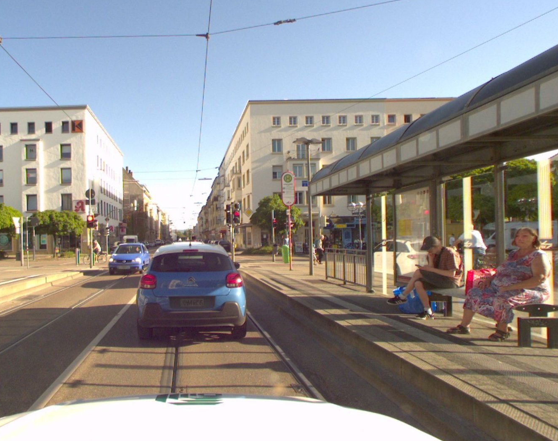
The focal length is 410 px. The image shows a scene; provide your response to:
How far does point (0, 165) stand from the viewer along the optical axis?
4305 centimetres

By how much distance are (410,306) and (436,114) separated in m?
3.06

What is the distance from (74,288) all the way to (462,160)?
37.5ft

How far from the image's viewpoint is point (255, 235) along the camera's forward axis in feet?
163

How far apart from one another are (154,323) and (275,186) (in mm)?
45288

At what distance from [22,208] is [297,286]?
4532 centimetres

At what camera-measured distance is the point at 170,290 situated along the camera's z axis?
18.8 ft

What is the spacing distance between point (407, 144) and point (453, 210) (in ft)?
135

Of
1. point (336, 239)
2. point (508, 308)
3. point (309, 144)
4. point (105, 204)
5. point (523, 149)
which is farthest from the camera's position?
point (105, 204)

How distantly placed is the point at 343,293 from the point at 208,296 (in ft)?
14.6

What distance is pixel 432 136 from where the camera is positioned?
17.3ft

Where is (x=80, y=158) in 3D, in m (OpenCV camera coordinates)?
(-23.98, -7.48, 45.40)

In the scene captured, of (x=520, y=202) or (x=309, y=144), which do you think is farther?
(x=520, y=202)

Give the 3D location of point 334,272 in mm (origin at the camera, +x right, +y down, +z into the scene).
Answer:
(1416, 1479, 12272)

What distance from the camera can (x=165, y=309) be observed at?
5.66 m

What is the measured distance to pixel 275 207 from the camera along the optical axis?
131 feet

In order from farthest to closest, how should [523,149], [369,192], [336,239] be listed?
[336,239]
[369,192]
[523,149]

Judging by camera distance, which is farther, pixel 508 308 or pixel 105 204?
pixel 105 204

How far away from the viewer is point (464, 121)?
4.74 meters

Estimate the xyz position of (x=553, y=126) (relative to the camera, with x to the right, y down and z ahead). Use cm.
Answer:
(297, -103, 555)

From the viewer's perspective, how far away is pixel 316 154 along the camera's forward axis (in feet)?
170

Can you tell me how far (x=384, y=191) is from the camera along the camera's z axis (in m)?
9.46

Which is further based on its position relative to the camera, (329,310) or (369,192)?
(369,192)
